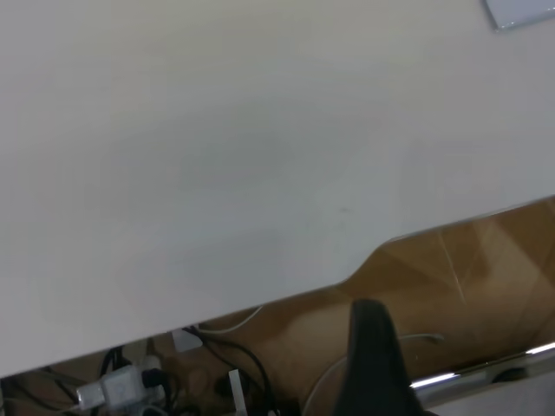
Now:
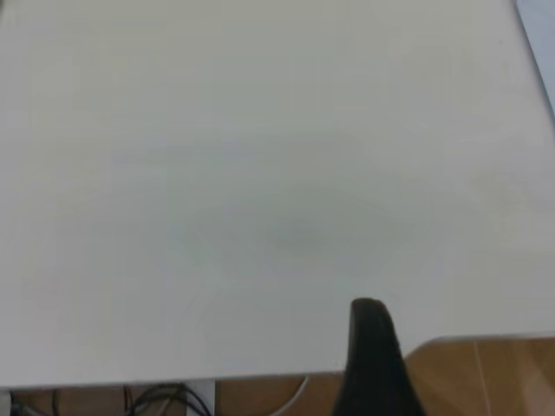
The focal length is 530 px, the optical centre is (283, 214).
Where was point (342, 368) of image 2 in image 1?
[305, 291]
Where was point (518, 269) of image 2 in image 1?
[459, 154]
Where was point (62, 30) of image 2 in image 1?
out of view
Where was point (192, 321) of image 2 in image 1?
[147, 279]
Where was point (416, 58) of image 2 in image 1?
out of view
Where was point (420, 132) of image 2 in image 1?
[341, 25]
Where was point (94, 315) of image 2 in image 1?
[43, 295]
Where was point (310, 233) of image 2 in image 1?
[247, 162]
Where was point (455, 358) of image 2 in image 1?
hidden
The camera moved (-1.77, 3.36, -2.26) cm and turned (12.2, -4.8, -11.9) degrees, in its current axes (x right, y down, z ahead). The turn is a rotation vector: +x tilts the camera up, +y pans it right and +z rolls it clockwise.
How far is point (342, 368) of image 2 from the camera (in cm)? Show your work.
Same point in image 1: (305, 291)
Lens distortion: small
With the camera's turn undone = (305, 291) rotated by (-12.2, 4.8, 11.9) degrees = (322, 420)
Parallax in y = 420 - 368 = 52 px
Pixels from centre = 420 - 214 = 206 px
Depth = (focal length · move down - pixels from centre · move ahead) / parallax = (530 · 3.36 - 206 · (-2.26)) / 52 = (1780.8 - (-465.56)) / 52 = 2246.36 / 52 = 43.2 cm
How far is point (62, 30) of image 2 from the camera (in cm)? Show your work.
Same point in image 1: out of view, so can't triangulate
Depth ≈ 59.4 cm
